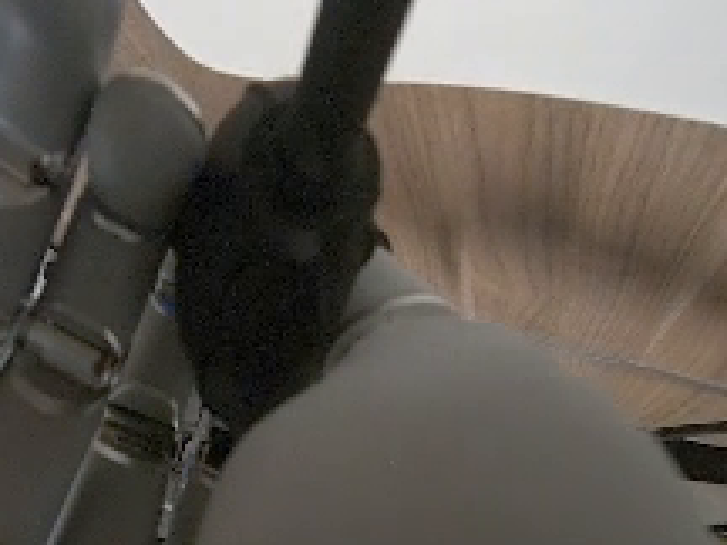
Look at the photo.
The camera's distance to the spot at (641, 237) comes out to three hundred forty-six millimetres.
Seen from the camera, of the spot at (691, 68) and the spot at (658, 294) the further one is the spot at (658, 294).
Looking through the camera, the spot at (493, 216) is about three hundred sixty-seven millimetres away.
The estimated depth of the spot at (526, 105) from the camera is two hundred seventy-four millimetres.
